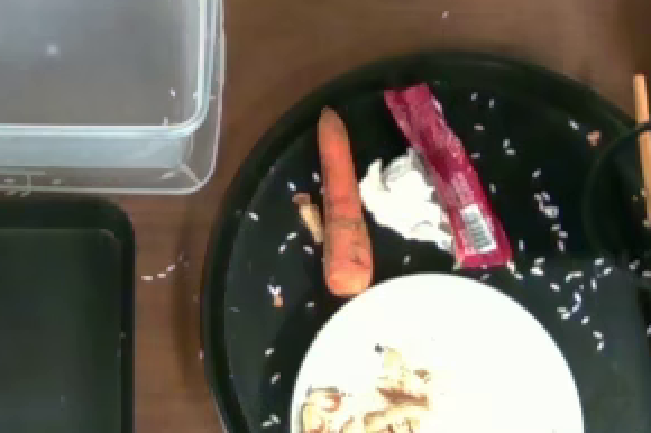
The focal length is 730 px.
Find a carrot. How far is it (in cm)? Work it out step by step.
Position in the image: (349, 236)
Edge pixels: (340, 117), (349, 294)
Span in the image = sqrt((349 - 340)^2 + (294 - 117)^2) = 177 px
Physical span: about 11.9 cm
Distance = focal length * physical span / span in the image = 730 * 11.9 / 177 = 49.1 cm
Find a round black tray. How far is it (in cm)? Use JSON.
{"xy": [524, 111], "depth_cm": 52.5}
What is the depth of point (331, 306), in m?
0.471
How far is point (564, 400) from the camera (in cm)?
46.3
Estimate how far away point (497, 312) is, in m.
0.469
